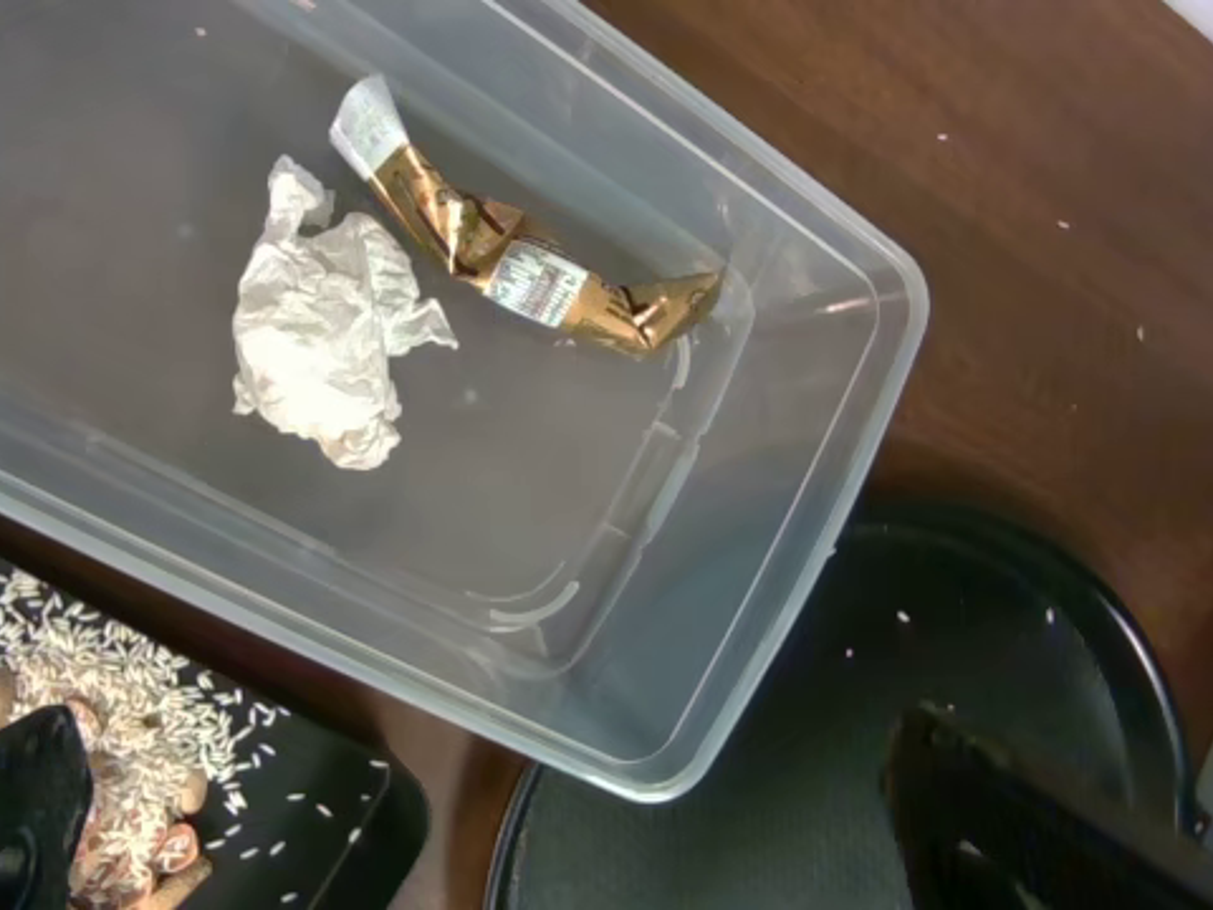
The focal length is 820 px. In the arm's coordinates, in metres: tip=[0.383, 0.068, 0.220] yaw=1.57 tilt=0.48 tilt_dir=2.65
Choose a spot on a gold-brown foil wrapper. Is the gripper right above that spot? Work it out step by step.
Gold-brown foil wrapper: at (476, 231)
Where the gripper would land: (350, 522)
Offset right in the image: about 0.041 m
Offset up in the image: about 0.105 m
Image right, in the arm's axes = (cos(yaw), sin(yaw)) = (cos(1.57), sin(1.57)) = (0.001, 1.000)
Image up, in the arm's axes = (-sin(yaw), cos(yaw)) = (-1.000, 0.001)
Move = offset right * image right + offset up * image up = 0.041 * (0.001, 1.000) + 0.105 * (-1.000, 0.001) = (-0.105, 0.041) m
Goal = tip + move = (0.383, 0.068) + (-0.105, 0.041) = (0.278, 0.109) m
Distance to move = sqrt((-0.105)^2 + 0.041^2) = 0.113 m
Lined up (within 0.02 m)? 0.113 >= 0.02, so no
